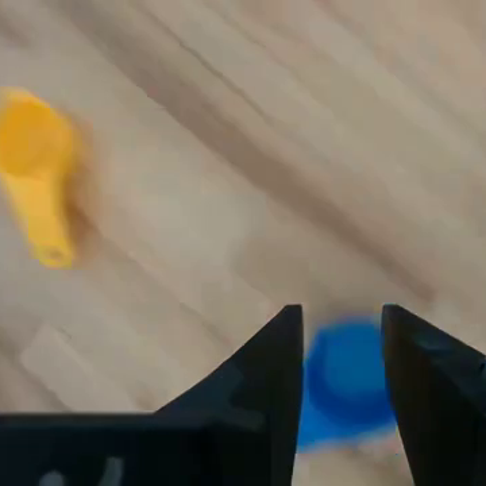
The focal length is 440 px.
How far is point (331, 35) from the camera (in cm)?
35.3
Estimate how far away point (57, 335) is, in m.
0.370
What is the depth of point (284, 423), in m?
0.073
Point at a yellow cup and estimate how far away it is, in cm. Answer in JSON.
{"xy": [29, 162], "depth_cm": 35.2}
